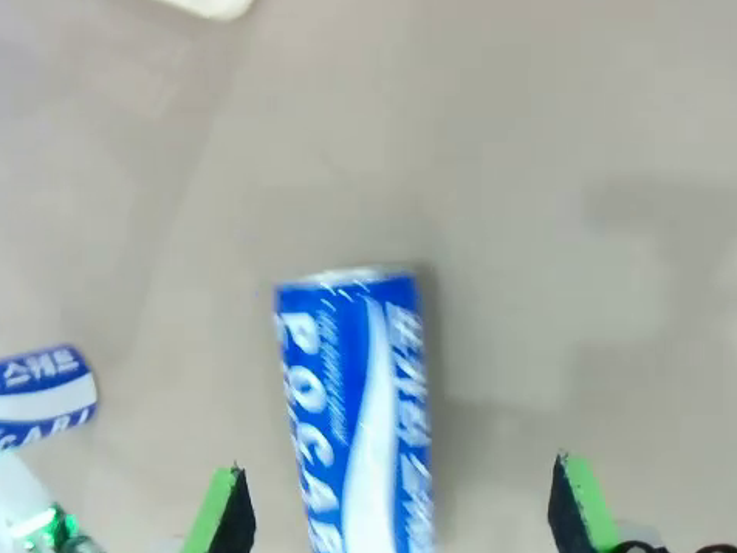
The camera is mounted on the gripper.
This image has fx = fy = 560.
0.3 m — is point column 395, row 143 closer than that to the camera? Yes.
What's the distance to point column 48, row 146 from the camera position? 0.319 m.
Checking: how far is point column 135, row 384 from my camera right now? 0.305 m.
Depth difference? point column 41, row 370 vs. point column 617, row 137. 0.096 m.
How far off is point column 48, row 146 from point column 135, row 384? 0.164 m.
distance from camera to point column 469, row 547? 0.232 m.
